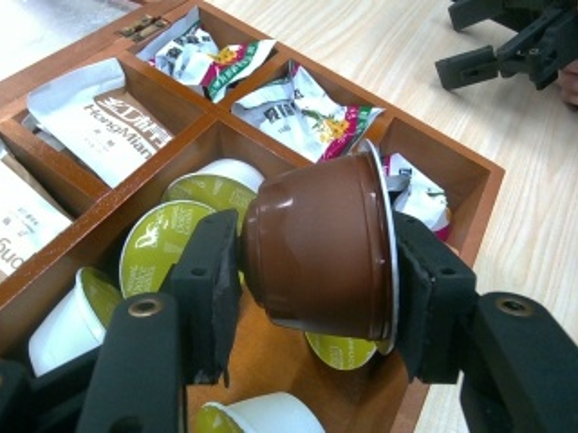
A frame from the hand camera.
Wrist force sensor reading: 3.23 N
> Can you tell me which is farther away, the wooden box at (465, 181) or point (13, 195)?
the wooden box at (465, 181)
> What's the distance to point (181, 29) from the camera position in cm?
21.4 centimeters
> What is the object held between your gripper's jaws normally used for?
Making a capsule drink, such as coffee
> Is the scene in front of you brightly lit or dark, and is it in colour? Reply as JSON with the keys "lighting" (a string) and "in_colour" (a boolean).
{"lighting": "bright", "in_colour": true}
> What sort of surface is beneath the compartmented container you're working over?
It is on a pale surface with a light wood grain.
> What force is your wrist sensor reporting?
My wrist force sensor is reporting 3.23 N.
